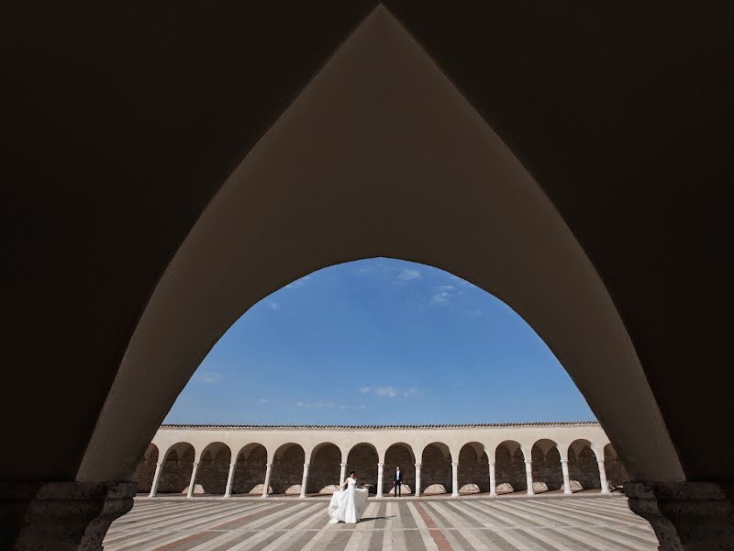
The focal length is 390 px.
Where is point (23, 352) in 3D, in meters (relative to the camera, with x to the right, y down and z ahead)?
(-2.02, 0.45, 2.40)

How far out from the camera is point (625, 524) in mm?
11581

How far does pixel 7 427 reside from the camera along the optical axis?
7.73ft

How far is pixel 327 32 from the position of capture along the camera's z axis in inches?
78.5

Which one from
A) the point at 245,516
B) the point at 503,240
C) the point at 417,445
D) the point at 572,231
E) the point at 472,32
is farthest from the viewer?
the point at 417,445

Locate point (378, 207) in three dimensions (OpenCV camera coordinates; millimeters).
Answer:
(105, -602, 3446)

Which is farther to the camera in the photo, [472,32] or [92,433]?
[92,433]

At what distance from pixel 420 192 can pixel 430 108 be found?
861 mm

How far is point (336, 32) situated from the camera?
1.99 metres

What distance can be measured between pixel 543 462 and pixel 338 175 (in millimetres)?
31467

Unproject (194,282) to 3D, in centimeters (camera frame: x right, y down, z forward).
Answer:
(-123, 5, 287)

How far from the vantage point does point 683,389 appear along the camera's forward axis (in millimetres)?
2217

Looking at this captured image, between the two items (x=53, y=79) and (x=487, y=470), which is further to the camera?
(x=487, y=470)

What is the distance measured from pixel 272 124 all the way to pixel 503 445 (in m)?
30.6

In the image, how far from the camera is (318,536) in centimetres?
1081

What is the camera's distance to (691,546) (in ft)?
6.66

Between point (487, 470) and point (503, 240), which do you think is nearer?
point (503, 240)

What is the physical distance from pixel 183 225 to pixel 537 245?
94.3 inches

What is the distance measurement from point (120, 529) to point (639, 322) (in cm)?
1503

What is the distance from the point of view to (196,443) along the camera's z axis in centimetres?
2609

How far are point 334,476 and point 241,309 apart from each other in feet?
94.0

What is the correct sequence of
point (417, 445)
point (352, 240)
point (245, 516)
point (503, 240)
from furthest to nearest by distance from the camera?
point (417, 445), point (245, 516), point (352, 240), point (503, 240)

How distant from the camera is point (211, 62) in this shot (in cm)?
207
